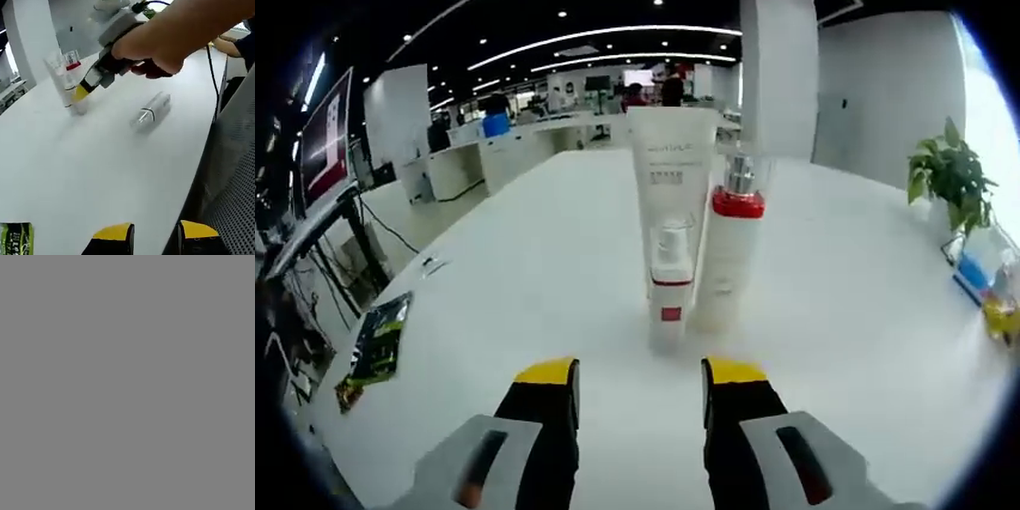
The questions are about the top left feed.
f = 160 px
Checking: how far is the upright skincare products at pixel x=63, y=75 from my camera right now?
0.357 m from the camera.

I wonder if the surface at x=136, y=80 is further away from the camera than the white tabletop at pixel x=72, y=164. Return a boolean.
True

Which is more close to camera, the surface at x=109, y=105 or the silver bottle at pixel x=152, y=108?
Going with the silver bottle at pixel x=152, y=108.

